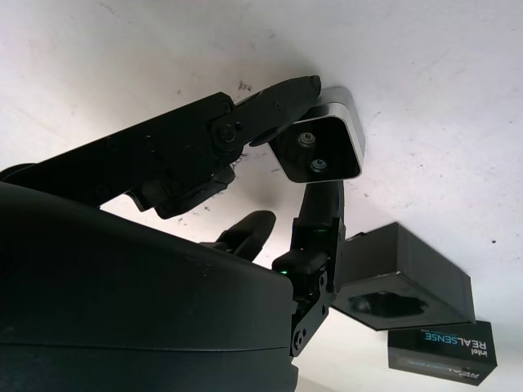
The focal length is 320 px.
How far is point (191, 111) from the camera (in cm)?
8.5
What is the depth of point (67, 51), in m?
0.17
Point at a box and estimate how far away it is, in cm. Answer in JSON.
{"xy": [404, 278], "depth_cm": 19.6}
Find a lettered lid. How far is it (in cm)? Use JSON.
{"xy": [444, 352], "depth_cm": 29.7}
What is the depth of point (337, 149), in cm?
14.1
